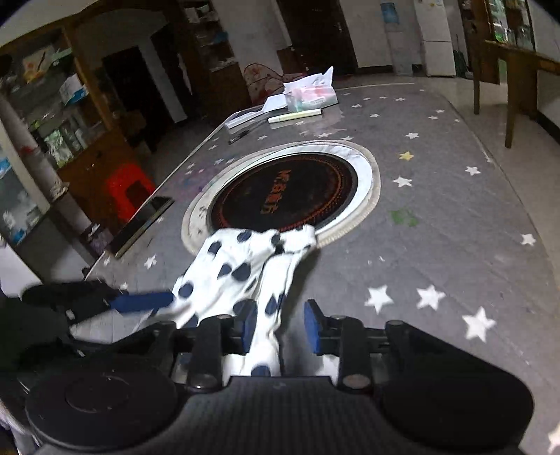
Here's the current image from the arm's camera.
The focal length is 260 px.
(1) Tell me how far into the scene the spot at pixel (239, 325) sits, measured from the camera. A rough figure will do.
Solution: 10 centimetres
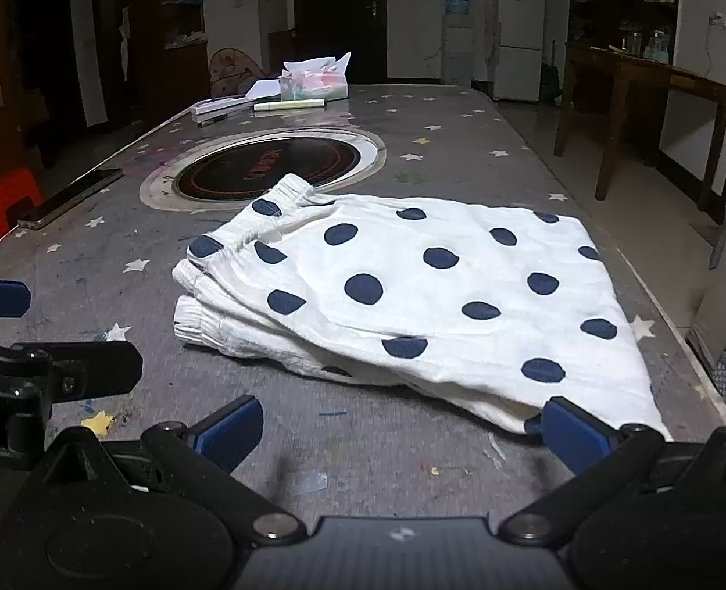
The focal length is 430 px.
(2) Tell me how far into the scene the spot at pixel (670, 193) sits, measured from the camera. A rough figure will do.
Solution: 210 centimetres
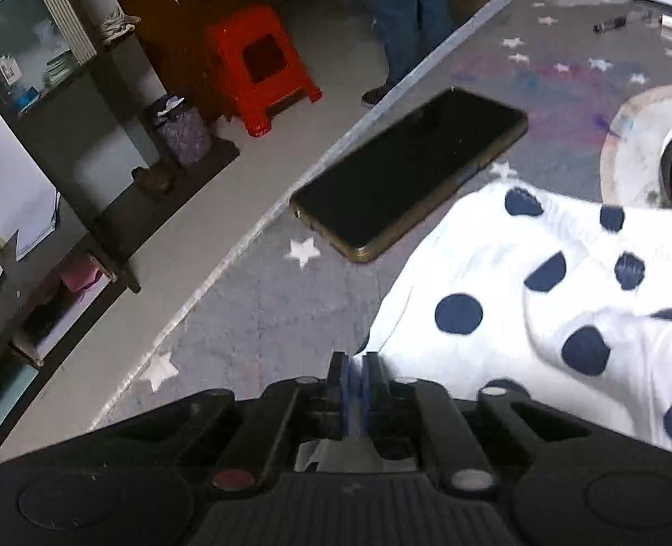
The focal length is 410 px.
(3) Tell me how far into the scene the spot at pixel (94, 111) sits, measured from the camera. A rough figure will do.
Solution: 132 centimetres
